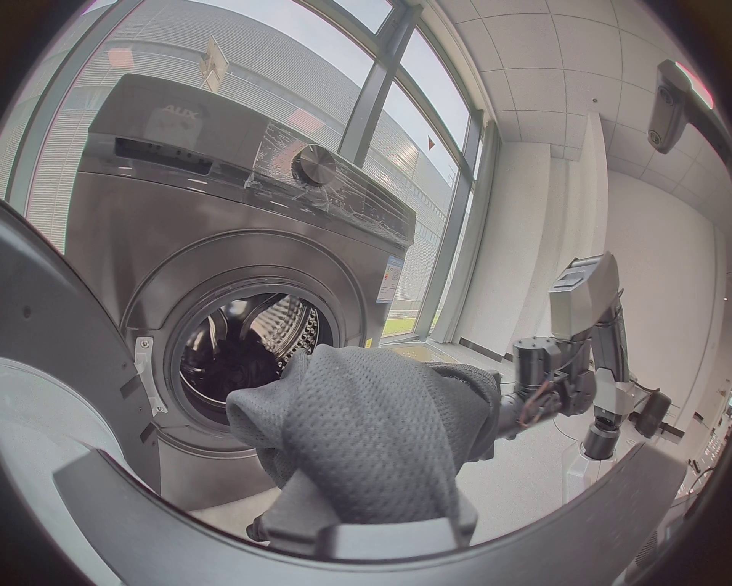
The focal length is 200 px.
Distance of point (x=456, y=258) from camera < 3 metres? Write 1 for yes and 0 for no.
1
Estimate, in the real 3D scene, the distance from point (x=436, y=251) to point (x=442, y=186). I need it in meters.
0.66 metres.
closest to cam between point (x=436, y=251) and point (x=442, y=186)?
Point (x=442, y=186).
